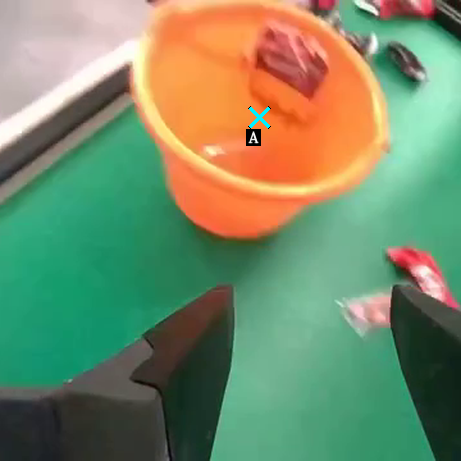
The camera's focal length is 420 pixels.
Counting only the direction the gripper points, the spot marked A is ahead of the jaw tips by twenty-nine centimetres.
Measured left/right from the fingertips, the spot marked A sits three centimetres to the left.
